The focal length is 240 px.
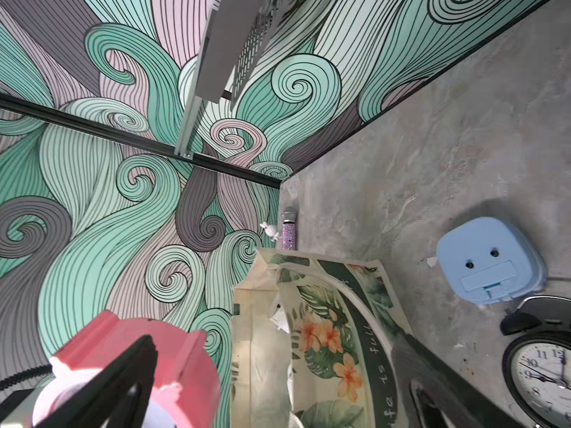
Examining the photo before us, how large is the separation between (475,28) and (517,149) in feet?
0.680

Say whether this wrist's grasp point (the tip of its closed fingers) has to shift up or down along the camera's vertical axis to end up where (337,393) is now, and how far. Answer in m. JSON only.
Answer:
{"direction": "down", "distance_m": 0.128}

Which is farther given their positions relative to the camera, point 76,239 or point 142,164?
point 142,164

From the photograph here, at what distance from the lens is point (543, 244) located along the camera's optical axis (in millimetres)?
300

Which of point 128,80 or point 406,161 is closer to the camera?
point 406,161

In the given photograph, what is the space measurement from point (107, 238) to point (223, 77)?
23.39 inches

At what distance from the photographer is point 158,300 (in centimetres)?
71.0

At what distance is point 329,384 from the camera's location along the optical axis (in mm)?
261

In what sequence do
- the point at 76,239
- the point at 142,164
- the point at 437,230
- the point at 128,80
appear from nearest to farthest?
the point at 437,230
the point at 128,80
the point at 76,239
the point at 142,164

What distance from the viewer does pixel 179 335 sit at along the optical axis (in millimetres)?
165

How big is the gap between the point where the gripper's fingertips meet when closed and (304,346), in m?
0.191

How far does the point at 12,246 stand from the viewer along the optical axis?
541 millimetres

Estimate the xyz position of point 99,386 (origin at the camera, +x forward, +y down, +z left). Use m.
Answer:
(0.066, 0.046, 0.054)

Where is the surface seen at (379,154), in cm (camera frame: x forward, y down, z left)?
(54.1, -12.1, -20.4)

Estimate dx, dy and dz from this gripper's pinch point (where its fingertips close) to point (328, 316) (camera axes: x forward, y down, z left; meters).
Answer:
(0.212, 0.071, -0.059)

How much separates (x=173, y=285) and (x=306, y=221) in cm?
46.0

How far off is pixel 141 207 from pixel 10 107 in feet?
1.275

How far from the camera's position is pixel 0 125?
563 millimetres

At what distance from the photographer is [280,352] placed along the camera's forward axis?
0.426 m

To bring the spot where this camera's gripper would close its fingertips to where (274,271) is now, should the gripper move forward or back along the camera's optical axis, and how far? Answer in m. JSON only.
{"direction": "forward", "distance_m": 0.223}

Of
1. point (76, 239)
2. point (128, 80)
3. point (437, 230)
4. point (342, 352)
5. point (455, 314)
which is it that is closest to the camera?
point (342, 352)

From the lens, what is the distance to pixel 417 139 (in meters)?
0.469

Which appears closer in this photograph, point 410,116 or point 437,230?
point 437,230

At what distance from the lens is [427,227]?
417 mm

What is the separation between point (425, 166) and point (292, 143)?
38.1 cm

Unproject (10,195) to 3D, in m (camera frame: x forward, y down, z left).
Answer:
(0.554, -0.043, 0.686)
